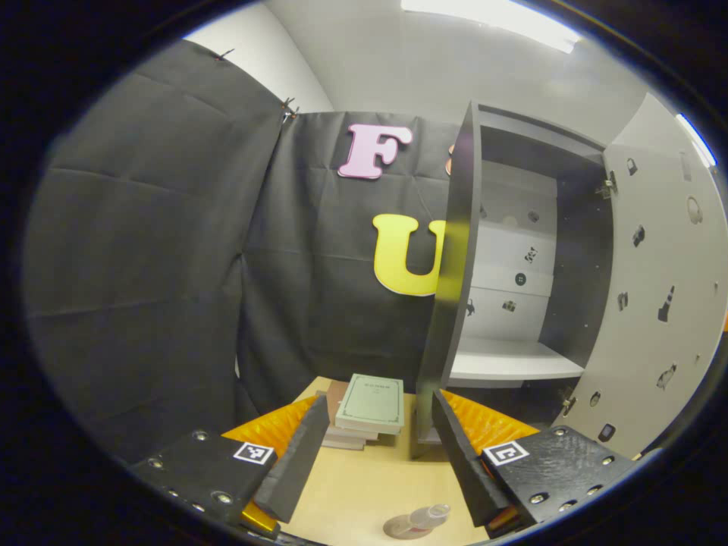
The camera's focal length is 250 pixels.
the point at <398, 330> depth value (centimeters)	85.4
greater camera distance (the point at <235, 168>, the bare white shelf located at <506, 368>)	point at <235, 168>
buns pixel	can't see any buns
